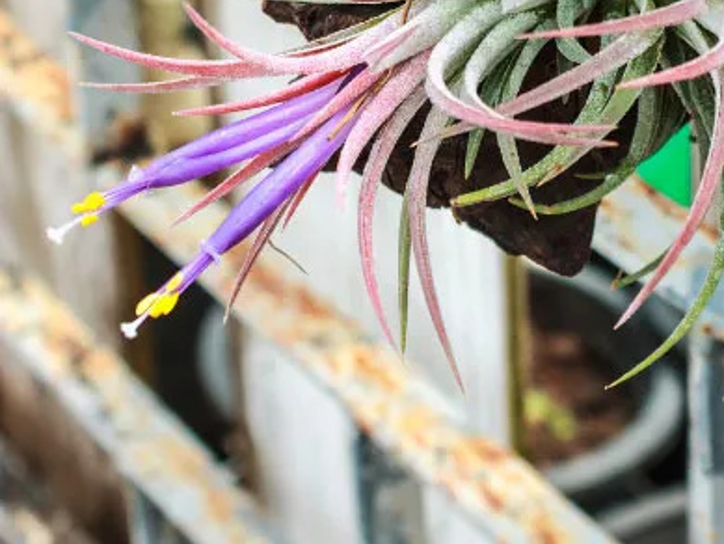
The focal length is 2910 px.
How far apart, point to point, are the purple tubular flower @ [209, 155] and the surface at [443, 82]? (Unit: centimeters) around 4cm
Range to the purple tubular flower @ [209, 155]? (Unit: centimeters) around 48cm
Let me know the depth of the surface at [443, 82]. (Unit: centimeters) around 46cm
